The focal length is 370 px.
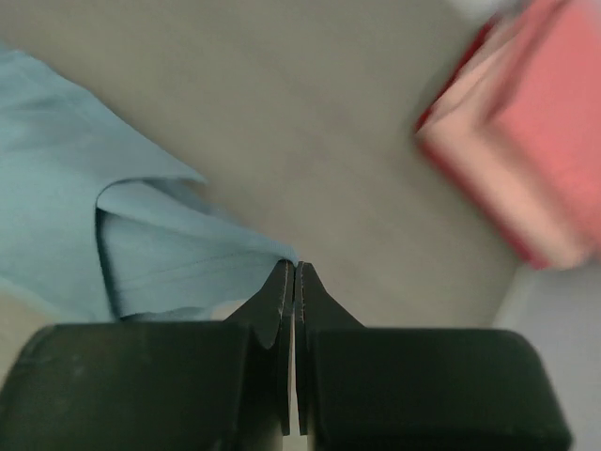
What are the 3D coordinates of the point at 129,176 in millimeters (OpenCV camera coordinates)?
(-123, -35, 260)

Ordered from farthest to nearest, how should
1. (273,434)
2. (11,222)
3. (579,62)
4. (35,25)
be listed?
1. (579,62)
2. (35,25)
3. (11,222)
4. (273,434)

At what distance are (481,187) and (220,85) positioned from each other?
0.971 ft

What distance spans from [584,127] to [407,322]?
29.6 centimetres

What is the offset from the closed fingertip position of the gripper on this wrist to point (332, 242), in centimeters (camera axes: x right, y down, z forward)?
(3.6, 0.1, 24.8)

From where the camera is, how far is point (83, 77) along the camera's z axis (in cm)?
33.3

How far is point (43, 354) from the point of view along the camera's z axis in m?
0.033

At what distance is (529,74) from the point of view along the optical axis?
39.1 centimetres

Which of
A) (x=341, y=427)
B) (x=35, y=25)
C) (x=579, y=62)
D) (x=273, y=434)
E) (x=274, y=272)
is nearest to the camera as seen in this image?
(x=341, y=427)

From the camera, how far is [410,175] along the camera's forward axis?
0.440 metres

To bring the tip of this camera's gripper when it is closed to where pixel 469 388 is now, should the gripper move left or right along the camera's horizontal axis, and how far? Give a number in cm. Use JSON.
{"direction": "right", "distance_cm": 1.7}

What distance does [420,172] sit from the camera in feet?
1.461

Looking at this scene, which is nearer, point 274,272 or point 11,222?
point 274,272

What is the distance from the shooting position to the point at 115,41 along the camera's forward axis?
0.346 metres

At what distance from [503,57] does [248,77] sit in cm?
28.4

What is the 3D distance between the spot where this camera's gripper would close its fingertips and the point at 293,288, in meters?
0.040

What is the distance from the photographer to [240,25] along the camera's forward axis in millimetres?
391

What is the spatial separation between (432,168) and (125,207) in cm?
35.1

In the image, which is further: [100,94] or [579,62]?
[579,62]

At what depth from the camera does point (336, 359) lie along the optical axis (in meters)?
0.034

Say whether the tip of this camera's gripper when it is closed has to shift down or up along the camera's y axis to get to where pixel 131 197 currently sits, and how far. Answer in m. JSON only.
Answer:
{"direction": "up", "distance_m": 0.037}

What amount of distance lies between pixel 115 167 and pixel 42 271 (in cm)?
8.7

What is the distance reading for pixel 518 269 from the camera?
1.580 ft

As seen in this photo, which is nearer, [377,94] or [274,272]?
[274,272]

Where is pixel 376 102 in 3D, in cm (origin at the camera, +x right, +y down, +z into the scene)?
(8.8, -14.5, 43.6)

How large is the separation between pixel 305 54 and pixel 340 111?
7.5cm

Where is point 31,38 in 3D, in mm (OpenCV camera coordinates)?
(-240, -165, 323)
